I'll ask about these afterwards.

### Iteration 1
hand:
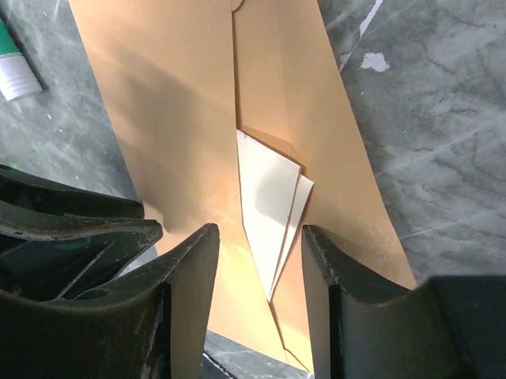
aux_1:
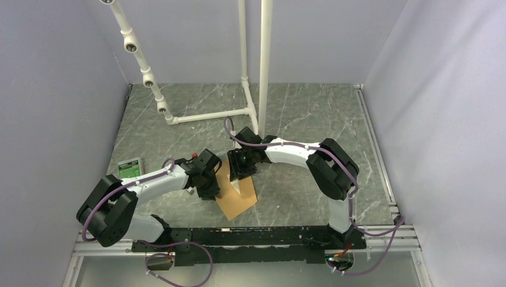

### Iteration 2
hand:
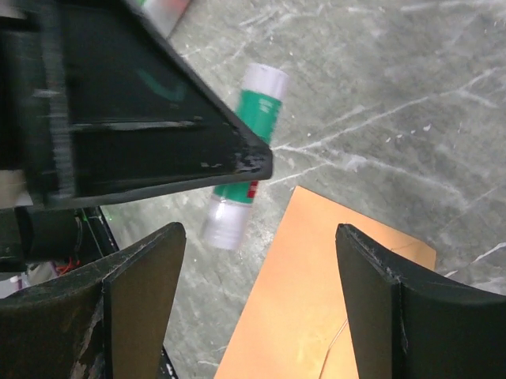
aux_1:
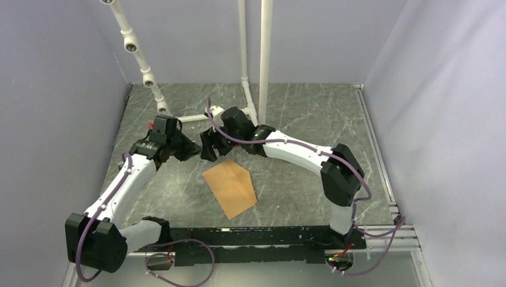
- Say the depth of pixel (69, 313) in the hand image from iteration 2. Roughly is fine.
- 0.07 m
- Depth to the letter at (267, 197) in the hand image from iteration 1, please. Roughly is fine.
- 0.16 m
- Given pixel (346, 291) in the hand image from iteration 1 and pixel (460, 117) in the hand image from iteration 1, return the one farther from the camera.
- pixel (460, 117) in the hand image from iteration 1
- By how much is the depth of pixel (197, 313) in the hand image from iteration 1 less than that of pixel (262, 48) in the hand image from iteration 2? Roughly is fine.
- 0.22 m
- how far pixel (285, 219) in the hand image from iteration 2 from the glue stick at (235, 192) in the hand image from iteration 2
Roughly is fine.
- 0.16 m
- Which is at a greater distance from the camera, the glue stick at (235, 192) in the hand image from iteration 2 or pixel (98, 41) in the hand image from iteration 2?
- the glue stick at (235, 192) in the hand image from iteration 2
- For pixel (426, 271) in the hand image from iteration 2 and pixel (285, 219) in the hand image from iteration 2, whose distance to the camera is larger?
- pixel (285, 219) in the hand image from iteration 2
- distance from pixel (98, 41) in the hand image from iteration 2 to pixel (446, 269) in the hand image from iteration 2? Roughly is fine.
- 0.26 m
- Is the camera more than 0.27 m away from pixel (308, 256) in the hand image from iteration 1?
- no
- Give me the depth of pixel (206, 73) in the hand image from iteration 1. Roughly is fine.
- 0.14 m
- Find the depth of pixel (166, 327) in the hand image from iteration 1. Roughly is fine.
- 0.08 m
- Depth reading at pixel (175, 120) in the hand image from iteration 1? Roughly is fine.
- 0.17 m
